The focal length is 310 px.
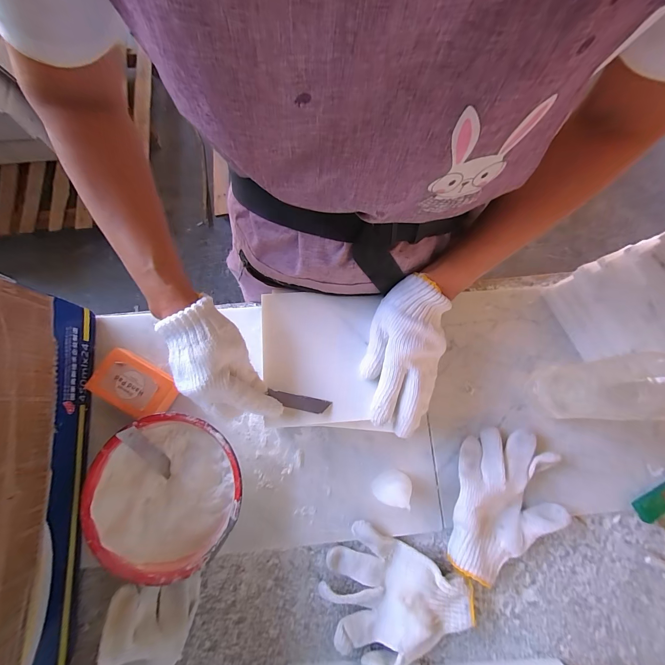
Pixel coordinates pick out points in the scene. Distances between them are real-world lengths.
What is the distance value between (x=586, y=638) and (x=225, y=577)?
43.4 centimetres

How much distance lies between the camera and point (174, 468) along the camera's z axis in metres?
0.36

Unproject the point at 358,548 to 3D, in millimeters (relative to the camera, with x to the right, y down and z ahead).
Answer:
(31, 264, 378)

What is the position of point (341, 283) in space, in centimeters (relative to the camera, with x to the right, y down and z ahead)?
(0.9, -5.3, 33.5)

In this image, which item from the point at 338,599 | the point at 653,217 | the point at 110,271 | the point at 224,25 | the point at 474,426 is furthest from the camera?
the point at 653,217

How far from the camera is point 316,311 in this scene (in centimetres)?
36.1

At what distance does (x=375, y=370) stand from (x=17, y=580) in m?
0.38

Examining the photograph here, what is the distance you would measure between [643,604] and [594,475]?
15.4 cm

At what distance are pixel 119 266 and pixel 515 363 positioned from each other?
1437 millimetres

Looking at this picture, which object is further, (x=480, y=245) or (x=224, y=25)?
(x=480, y=245)

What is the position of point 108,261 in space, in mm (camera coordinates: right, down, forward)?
(-904, -286, 1244)

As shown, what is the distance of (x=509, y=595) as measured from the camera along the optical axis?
373mm

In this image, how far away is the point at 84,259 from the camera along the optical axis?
1243 millimetres

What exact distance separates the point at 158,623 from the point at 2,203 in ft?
4.72

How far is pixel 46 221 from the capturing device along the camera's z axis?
108.4cm

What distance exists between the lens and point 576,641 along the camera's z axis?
364mm

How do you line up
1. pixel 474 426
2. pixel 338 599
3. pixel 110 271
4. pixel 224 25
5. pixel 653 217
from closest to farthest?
pixel 224 25 → pixel 338 599 → pixel 474 426 → pixel 110 271 → pixel 653 217

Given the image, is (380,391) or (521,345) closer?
(380,391)

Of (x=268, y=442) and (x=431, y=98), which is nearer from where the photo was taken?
(x=431, y=98)

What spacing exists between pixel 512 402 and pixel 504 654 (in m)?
0.29

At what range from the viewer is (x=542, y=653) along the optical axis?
36.2 centimetres

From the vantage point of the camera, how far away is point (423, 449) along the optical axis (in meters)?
0.40

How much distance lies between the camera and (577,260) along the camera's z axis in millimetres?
1340
